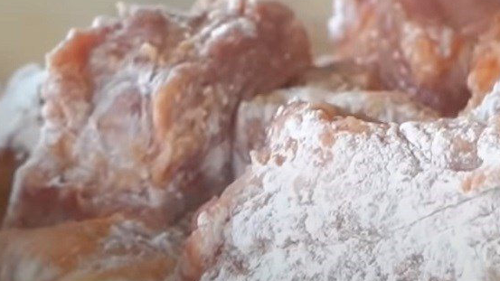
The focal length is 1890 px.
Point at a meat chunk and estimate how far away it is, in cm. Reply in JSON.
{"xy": [425, 212], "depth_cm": 26.4}
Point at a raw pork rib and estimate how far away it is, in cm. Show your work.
Location: (151, 106)
Opposite edges: (4, 222), (284, 5)
Span in the image = √((284 − 4)² + (222 − 5)²) = 354 px
Real span ≈ 5.8 cm
Depth = focal length × real span / span in the image = 1890 × 5.8 / 354 = 31.0 cm
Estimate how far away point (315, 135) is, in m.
0.275
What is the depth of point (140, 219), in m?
0.301
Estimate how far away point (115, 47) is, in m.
0.315
